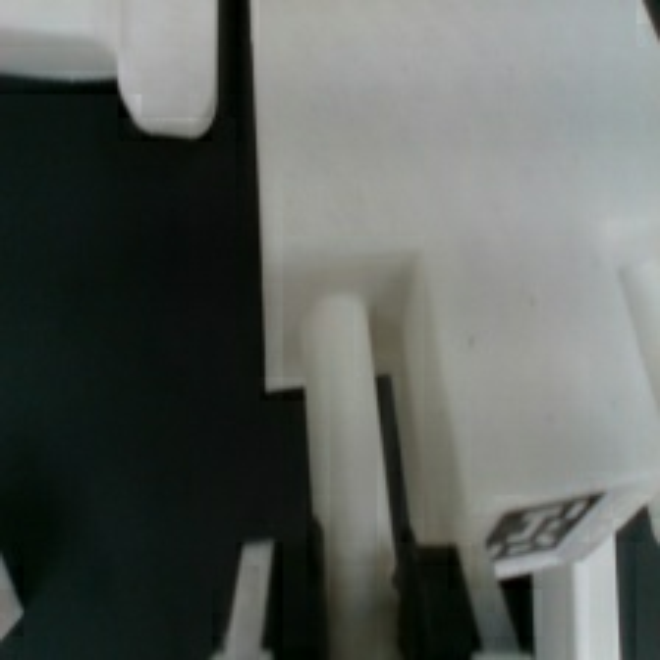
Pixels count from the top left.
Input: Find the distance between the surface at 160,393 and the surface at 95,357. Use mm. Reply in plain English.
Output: Straight-line distance, the surface at 160,393 to the surface at 95,357: 26 mm.
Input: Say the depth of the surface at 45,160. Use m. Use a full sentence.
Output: Looking through the camera, the surface at 45,160 is about 0.183 m away.
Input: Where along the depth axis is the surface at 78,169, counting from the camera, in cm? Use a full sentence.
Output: The camera sees the surface at 78,169 at a depth of 18.5 cm.
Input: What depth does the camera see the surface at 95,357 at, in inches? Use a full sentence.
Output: In this image, the depth of the surface at 95,357 is roughly 7.3 in.
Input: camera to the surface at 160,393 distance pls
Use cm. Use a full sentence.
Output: The camera is separated from the surface at 160,393 by 18.9 cm.
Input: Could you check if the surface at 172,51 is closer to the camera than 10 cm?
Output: no
